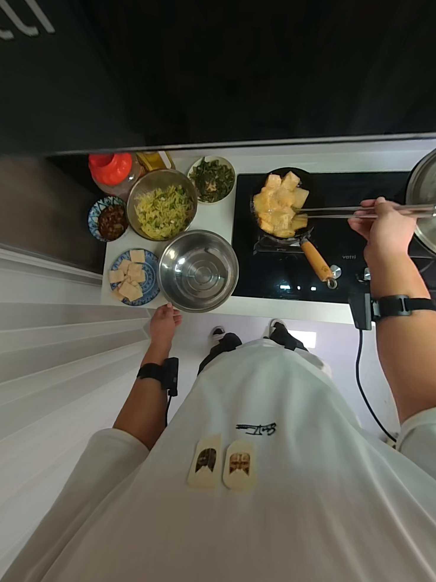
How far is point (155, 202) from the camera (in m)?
0.700
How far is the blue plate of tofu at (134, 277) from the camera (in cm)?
75.3
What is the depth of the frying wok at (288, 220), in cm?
59.5
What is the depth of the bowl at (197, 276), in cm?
70.7
